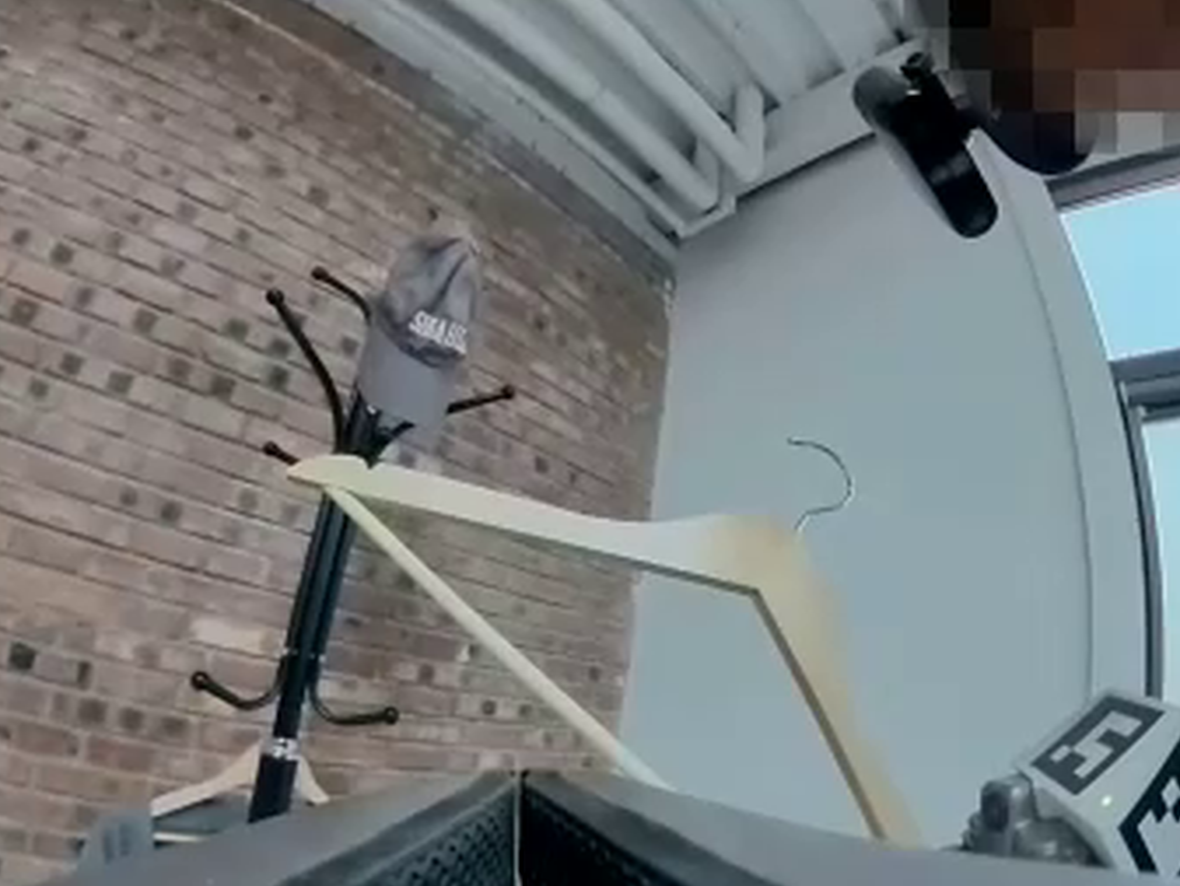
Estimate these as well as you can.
Input: How far does the camera sit from the dark cap at (421, 320) in cm? A rough figure will do. Say it as you would aloud.
Output: sixty-one centimetres
Input: how wide would u say the dark cap at (421, 320) is
Answer in cm. A rough figure will do. Say it as you would aloud.
Output: twelve centimetres
Input: I want to know how far the black coat rack at (358, 432) is from the dark cap at (421, 320). Answer in cm. A rough figure will do. Say it as you would aloud.
Output: twenty centimetres
